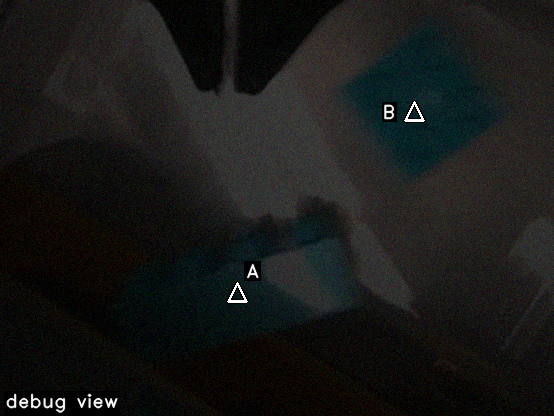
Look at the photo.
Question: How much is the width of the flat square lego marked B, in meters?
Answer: 0.032 metres.

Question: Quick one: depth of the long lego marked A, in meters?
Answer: 0.240 metres.

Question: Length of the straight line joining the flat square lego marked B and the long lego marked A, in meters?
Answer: 0.065 metres.

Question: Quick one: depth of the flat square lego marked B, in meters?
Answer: 0.239 metres.

